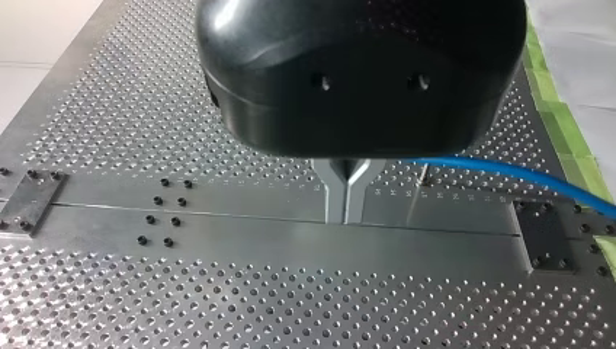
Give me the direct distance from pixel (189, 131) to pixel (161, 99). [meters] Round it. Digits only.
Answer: 0.09
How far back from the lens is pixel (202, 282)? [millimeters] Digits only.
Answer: 483
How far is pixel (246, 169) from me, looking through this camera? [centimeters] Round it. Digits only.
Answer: 59
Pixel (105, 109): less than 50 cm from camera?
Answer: No.
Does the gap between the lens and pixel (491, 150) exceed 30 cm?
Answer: Yes.
